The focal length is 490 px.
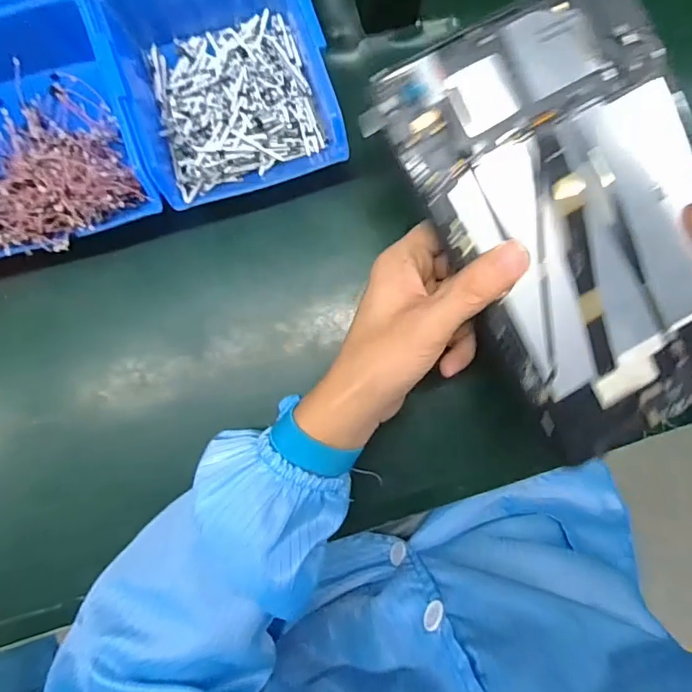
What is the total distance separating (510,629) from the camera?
317mm

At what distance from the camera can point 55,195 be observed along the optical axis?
1.098ft

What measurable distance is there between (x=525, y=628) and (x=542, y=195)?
281mm

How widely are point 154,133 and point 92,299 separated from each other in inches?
4.88

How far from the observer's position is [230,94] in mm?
363

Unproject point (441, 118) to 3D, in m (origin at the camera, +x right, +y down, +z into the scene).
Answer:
(0.053, -0.119, 0.252)

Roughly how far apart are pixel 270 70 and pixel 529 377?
28.3cm

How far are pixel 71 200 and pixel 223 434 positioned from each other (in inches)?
6.89

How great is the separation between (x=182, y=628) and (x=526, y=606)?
232 mm

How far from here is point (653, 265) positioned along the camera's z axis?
25.9 centimetres

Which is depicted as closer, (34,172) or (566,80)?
(566,80)

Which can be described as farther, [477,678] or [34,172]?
[34,172]

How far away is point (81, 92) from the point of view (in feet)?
1.221

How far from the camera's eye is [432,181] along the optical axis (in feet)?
0.834

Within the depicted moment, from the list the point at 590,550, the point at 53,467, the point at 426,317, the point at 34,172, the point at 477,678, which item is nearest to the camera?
the point at 426,317

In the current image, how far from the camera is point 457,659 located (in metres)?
0.290

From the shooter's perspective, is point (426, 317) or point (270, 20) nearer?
point (426, 317)

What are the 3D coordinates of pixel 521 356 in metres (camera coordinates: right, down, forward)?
(0.100, 0.005, 0.263)

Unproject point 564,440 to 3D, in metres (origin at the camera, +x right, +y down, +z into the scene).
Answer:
(0.132, 0.056, 0.277)

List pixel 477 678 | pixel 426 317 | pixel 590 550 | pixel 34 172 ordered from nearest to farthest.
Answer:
1. pixel 426 317
2. pixel 477 678
3. pixel 34 172
4. pixel 590 550

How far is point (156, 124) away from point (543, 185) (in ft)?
0.854

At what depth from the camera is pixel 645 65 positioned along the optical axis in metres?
0.245

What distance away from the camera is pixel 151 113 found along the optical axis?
1.168 feet
